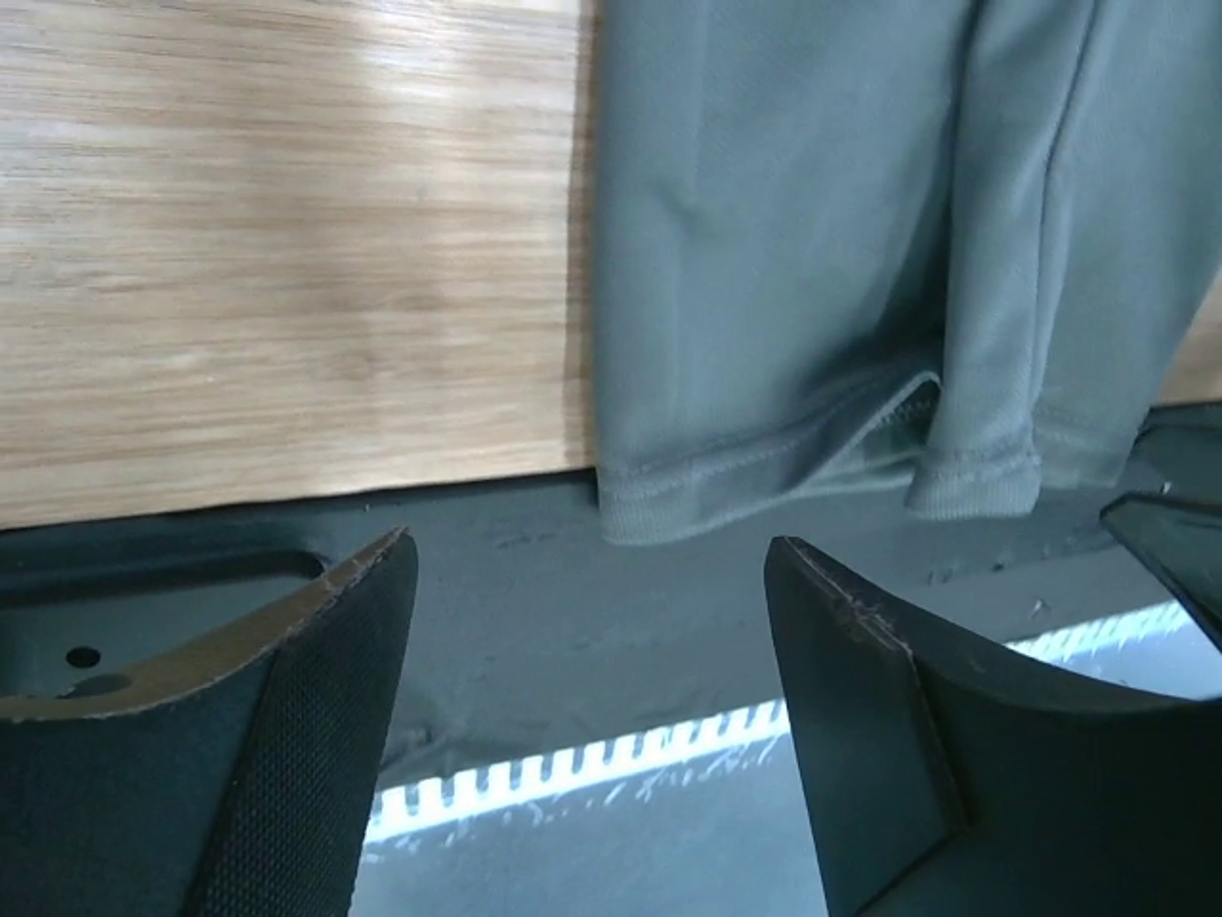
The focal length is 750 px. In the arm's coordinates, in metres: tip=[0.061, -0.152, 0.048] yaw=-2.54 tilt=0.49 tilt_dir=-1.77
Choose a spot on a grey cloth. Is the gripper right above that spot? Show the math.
Grey cloth: at (909, 234)
Where the gripper would land: (533, 450)
Offset right in the image ≈ 0.098 m
Offset up in the image ≈ 0.046 m
Image right, in the arm's axes = (cos(yaw), sin(yaw)) = (cos(-2.54), sin(-2.54)) = (-0.824, -0.566)
Image up, in the arm's axes = (-sin(yaw), cos(yaw)) = (0.566, -0.824)
Move = offset right * image right + offset up * image up = 0.098 * (-0.824, -0.566) + 0.046 * (0.566, -0.824) = (-0.055, -0.093) m
New position = tip + move = (0.061, -0.152) + (-0.055, -0.093) = (0.006, -0.245) m
Distance to move = sqrt((-0.055)^2 + (-0.093)^2) = 0.108 m
Lined up (within 0.02 m)? 0.108 >= 0.02, so no
